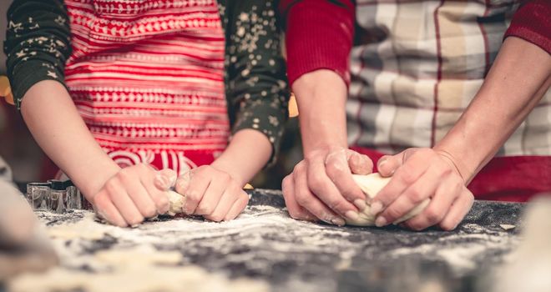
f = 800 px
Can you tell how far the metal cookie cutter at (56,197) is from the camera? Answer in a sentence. That's 967 millimeters.
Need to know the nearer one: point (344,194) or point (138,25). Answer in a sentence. It looks like point (344,194) is nearer.
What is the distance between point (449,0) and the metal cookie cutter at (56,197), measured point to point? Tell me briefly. Somewhere around 604 millimeters.
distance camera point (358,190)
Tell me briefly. 899 millimeters, roughly.
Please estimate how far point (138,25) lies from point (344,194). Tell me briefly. Estimated: 415 millimeters.
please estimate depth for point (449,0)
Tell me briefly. Roughly 1136 millimeters.
